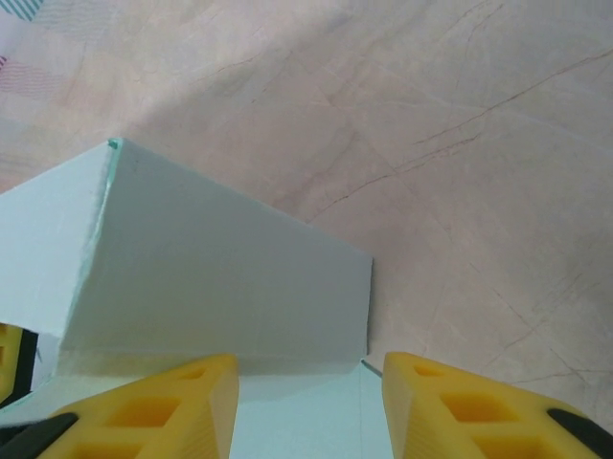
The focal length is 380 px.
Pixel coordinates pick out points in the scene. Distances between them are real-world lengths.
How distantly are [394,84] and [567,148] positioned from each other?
64mm

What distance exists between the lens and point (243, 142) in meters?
0.197

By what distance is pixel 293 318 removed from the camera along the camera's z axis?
11.0 cm

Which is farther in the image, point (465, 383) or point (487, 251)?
point (487, 251)

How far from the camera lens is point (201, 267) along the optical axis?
8.6 centimetres

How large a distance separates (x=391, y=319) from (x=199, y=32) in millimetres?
204

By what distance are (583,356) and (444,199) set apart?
6.0 cm

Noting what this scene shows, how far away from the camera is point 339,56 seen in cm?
16.2

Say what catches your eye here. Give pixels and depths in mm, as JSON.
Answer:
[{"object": "flat teal panel", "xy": [297, 421], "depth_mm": 160}, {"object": "raised box wall", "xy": [211, 278], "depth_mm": 88}]

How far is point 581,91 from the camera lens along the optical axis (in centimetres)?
10.8

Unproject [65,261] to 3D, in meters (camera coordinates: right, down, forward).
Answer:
(-0.046, 0.006, 0.072)

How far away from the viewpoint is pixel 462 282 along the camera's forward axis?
0.408 ft

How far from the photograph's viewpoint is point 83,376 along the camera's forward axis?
2.85 inches

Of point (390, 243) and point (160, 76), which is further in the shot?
point (160, 76)

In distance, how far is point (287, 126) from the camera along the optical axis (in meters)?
0.178

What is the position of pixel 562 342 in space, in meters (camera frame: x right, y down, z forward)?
(0.074, 0.032, 0.106)

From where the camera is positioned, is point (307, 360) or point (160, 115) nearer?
point (307, 360)

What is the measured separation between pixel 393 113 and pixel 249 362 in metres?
0.104
